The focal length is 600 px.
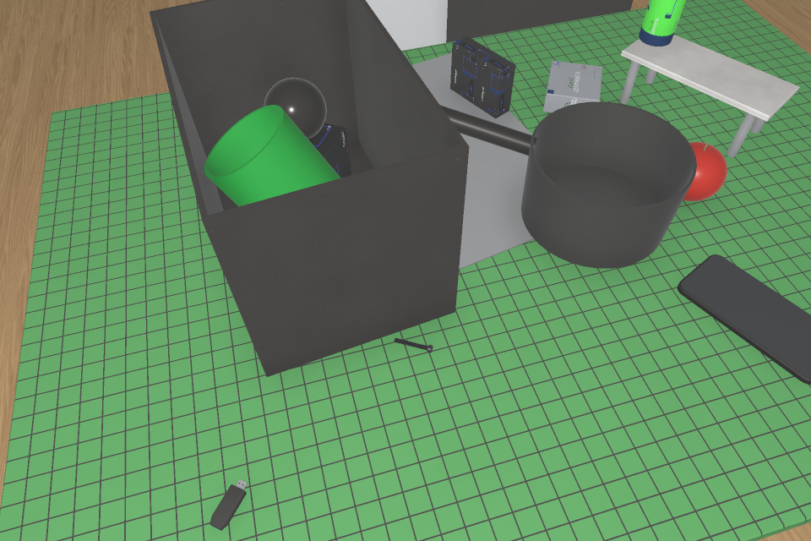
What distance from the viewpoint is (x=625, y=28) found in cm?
95.8

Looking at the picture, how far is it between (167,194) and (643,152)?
1.885 ft

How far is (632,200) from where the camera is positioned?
714mm

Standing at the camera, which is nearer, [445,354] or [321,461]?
[321,461]

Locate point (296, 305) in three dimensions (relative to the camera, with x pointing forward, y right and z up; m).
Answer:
(0.516, -0.094, -0.030)

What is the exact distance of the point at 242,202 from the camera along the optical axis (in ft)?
1.708

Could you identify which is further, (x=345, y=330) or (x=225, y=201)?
(x=225, y=201)

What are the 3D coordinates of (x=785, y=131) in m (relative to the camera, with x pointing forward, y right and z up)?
(0.795, 0.502, 0.184)

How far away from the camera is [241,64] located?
0.654 meters

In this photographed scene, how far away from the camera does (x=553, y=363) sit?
0.587m

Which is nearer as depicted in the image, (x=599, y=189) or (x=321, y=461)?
(x=321, y=461)

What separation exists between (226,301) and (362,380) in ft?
0.581

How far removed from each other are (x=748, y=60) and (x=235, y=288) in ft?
2.756

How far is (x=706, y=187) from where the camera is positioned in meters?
0.677

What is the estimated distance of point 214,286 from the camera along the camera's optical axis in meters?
0.653

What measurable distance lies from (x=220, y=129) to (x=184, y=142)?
0.840ft

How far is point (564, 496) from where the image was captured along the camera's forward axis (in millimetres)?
508
